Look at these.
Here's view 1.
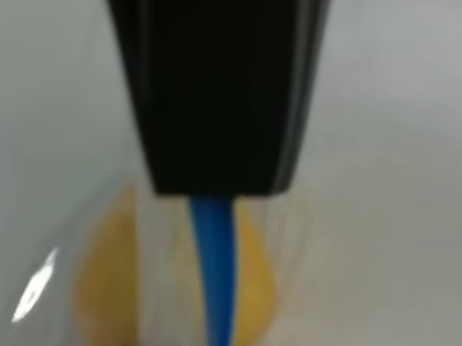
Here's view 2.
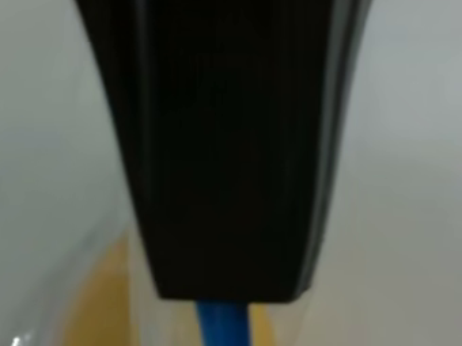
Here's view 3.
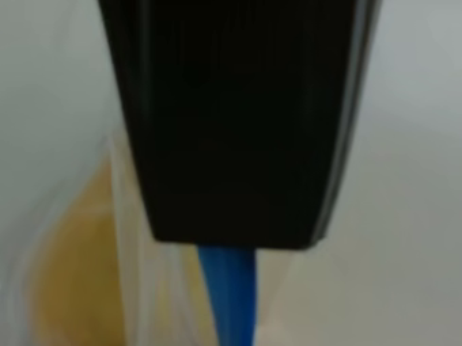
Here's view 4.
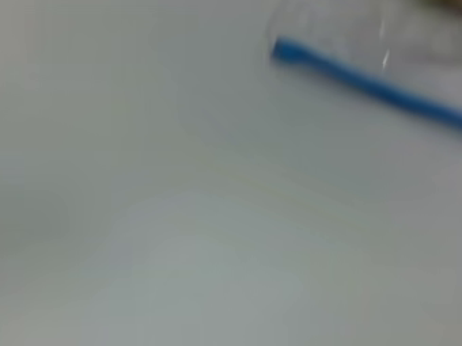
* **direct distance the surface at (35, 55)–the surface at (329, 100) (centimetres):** 16.1
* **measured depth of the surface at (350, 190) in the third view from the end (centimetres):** 30.9
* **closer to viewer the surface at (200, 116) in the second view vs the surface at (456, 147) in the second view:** surface at (200, 116) in the second view
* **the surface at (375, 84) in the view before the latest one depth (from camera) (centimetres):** 30.1
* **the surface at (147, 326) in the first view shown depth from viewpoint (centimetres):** 33.8
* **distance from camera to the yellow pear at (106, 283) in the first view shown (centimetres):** 35.4
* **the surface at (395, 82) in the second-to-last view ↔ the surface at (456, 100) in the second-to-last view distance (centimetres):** 2.4
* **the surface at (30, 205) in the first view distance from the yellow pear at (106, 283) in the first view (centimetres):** 7.0
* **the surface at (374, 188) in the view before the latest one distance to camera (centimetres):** 28.7
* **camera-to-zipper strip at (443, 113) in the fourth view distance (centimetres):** 45.4
